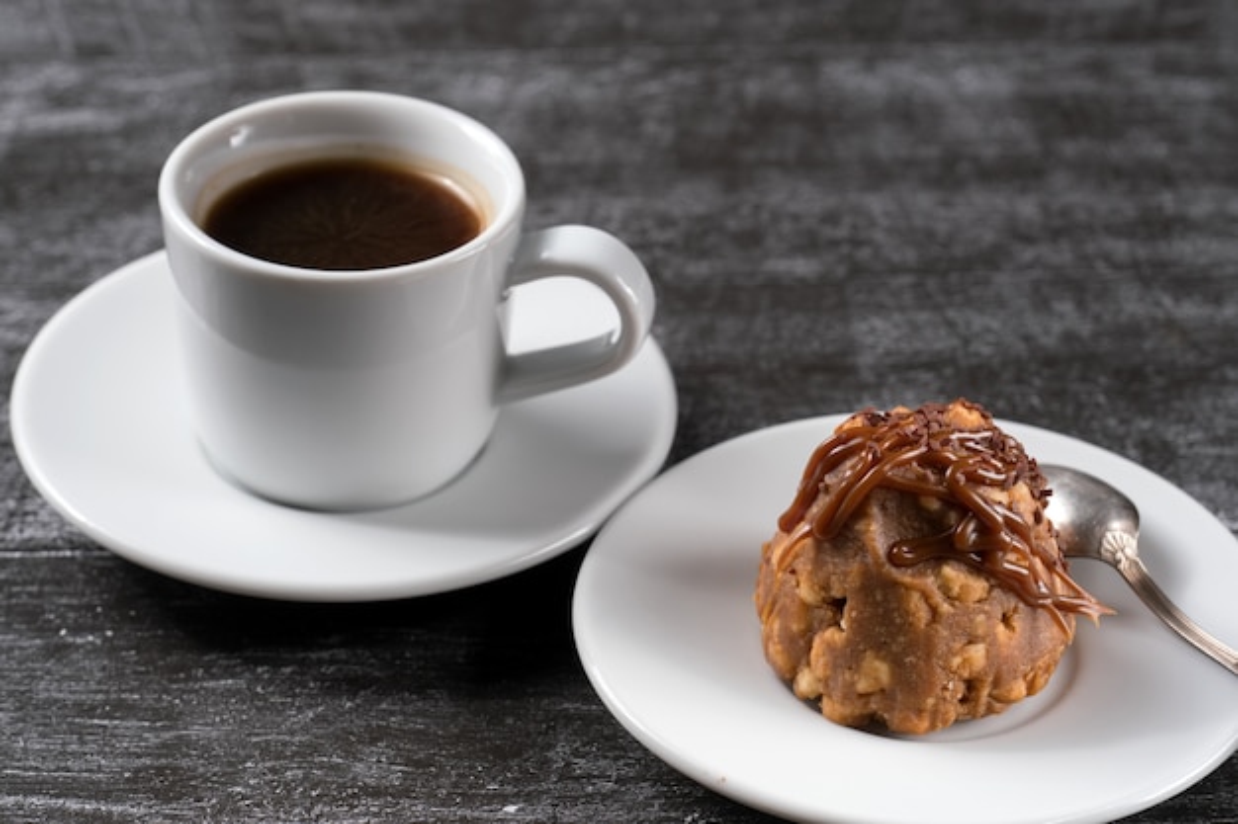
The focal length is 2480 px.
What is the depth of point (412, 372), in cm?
47.1
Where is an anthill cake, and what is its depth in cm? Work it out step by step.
Location: (918, 572)
Edges: (875, 722), (966, 402)
Apparent size = √((966 − 875)² + (722 − 402)²) = 333 px
True size ≈ 5.9 cm
Distance = focal length × true size ÷ apparent size = 2480 × 5.9 ÷ 333 = 43.9 cm
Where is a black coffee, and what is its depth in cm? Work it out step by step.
Location: (345, 214)
Edges: (206, 216), (479, 214)
Apparent size = √((479 − 206)² + (216 − 214)²) = 273 px
True size ≈ 5.4 cm
Distance = focal length × true size ÷ apparent size = 2480 × 5.4 ÷ 273 = 49.1 cm
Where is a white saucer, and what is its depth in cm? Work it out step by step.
Location: (313, 556)
Edges: (16, 437), (639, 485)
Apparent size = √((639 − 16)² + (485 − 437)²) = 625 px
True size ≈ 12.3 cm
Distance = focal length × true size ÷ apparent size = 2480 × 12.3 ÷ 625 = 48.8 cm
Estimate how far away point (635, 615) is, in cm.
45.1
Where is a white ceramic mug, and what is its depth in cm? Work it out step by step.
Location: (376, 329)
Edges: (178, 313), (653, 309)
Apparent size = √((653 − 178)² + (313 − 309)²) = 475 px
True size ≈ 9.2 cm
Distance = focal length × true size ÷ apparent size = 2480 × 9.2 ÷ 475 = 48.0 cm
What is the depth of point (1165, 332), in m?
0.576
